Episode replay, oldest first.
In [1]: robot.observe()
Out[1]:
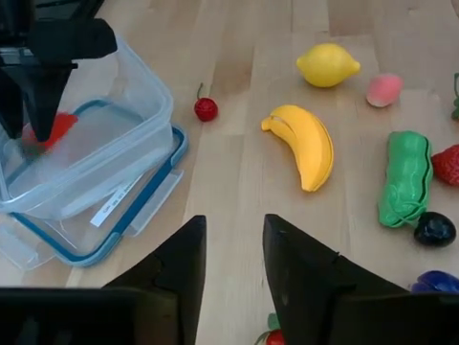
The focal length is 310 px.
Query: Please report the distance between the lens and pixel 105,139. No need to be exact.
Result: 34 centimetres, roughly.
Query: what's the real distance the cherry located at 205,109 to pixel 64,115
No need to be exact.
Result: It comes to 17 centimetres.
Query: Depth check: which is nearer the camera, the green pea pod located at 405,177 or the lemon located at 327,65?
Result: The green pea pod is the nearer one.
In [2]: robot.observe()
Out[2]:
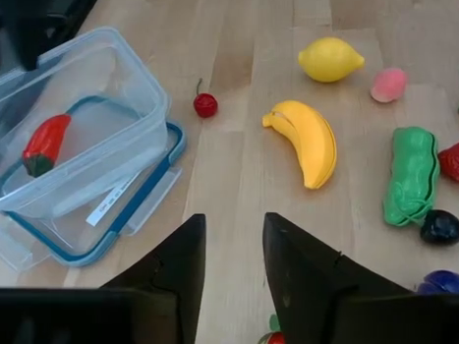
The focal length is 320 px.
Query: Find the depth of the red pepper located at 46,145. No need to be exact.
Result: Estimated at 31 centimetres.
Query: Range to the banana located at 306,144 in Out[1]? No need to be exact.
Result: 27 centimetres from the camera.
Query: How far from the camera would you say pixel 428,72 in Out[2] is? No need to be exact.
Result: Maybe 33 centimetres.
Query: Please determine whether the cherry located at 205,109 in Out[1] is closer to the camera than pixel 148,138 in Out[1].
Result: No
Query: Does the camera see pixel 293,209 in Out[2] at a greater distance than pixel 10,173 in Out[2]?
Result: No
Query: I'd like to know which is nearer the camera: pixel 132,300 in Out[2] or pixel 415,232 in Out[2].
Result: Pixel 132,300 in Out[2] is nearer.
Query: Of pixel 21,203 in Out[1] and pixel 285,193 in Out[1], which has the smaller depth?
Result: Pixel 21,203 in Out[1] is nearer.
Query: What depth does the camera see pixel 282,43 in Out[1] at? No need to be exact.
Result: That's 40 centimetres.
